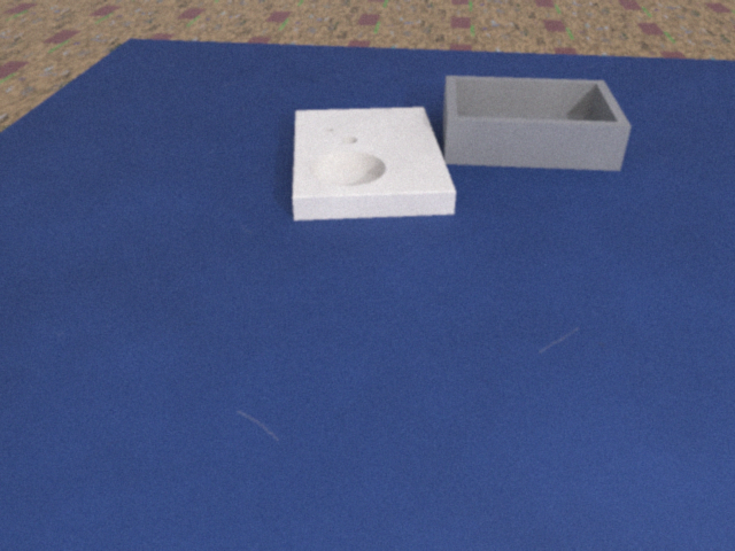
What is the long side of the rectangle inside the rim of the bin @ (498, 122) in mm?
80

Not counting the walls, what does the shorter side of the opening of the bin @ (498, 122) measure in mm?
55

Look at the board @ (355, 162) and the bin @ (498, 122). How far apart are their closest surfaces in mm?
4

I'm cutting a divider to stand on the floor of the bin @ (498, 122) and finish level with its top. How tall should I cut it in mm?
19

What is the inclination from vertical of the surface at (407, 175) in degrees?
90

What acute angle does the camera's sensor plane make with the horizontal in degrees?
54

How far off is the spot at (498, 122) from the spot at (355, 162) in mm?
75

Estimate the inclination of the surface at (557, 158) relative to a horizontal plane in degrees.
90

